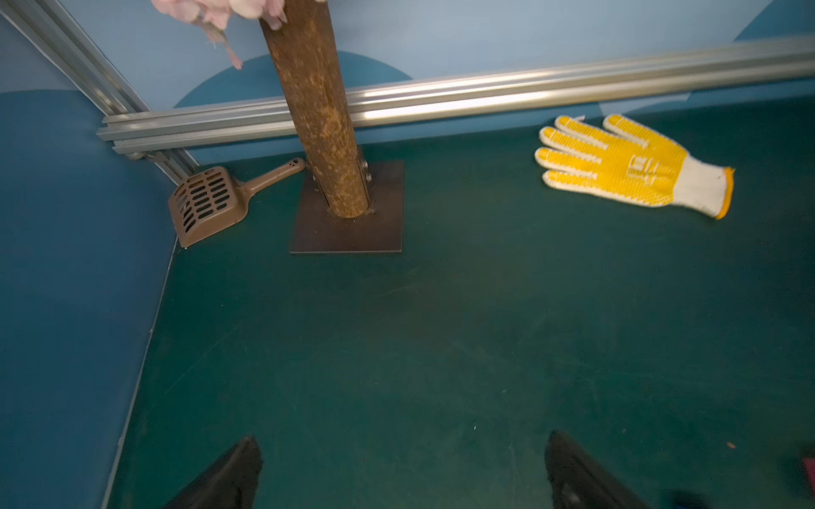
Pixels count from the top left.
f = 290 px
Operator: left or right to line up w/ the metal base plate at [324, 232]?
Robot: The metal base plate at [324, 232] is positioned to the gripper's left.
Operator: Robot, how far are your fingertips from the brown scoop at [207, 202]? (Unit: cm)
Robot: The distance from the fingertips to the brown scoop at [207, 202] is 42.6 cm.
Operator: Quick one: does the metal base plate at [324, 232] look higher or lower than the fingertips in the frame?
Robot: In the frame, the metal base plate at [324, 232] appears higher than the fingertips.
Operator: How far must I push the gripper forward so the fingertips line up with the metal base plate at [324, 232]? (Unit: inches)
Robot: Moving straight along its axis, the tool tip reaches the level of the metal base plate at [324, 232] after 11.6 in.
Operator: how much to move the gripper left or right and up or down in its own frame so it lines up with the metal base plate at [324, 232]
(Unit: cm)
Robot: The in-plane displacement from the gripper axis to the metal base plate at [324, 232] amounts to 10.5 cm left and 4.3 cm down.
